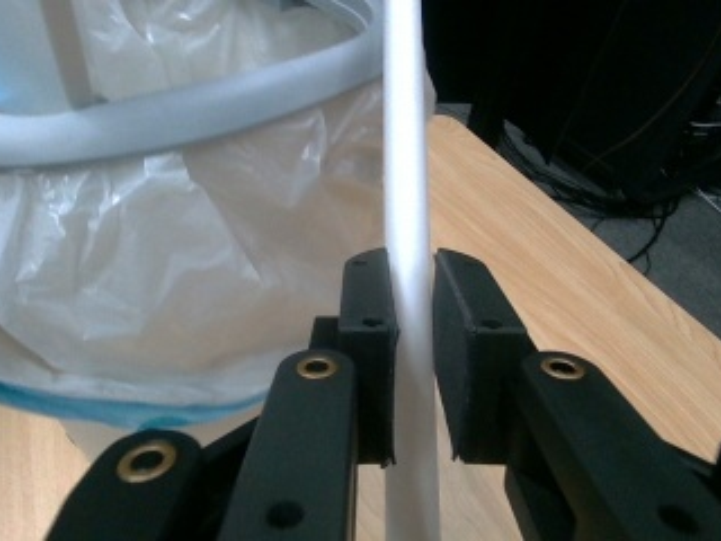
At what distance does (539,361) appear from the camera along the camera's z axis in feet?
0.238

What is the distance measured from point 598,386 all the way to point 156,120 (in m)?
0.112

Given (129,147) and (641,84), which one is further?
(641,84)

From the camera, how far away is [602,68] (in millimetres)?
1344

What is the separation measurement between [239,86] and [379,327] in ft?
0.278

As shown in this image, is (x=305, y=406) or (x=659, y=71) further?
(x=659, y=71)

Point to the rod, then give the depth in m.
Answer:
(404, 136), 0.119 m

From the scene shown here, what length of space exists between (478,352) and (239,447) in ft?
0.123

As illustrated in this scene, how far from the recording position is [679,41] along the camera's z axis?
1.167 meters

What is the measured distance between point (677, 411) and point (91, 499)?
0.423 metres

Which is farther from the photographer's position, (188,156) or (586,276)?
(586,276)

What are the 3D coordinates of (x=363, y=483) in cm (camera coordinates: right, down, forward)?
(0.2, 13.4, 30.7)

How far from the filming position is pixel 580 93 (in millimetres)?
1358

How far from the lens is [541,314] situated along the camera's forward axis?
0.425m

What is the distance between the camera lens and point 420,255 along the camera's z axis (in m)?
0.105

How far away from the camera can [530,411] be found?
0.067 m

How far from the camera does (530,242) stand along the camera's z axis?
1.627 feet

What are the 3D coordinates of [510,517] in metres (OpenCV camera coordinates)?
(0.092, 0.152, 0.300)
